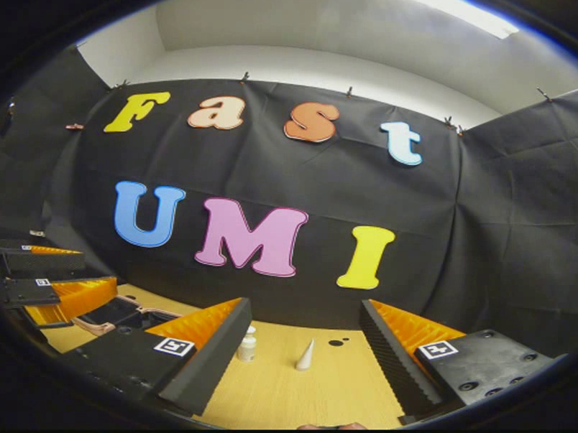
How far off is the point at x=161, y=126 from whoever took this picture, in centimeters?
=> 72.9cm
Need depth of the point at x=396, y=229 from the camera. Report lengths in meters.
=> 0.738m
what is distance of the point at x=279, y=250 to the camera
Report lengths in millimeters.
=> 731mm
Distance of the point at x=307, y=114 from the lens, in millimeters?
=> 759mm
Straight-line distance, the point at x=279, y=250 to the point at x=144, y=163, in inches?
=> 27.6in
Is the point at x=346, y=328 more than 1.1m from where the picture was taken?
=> No
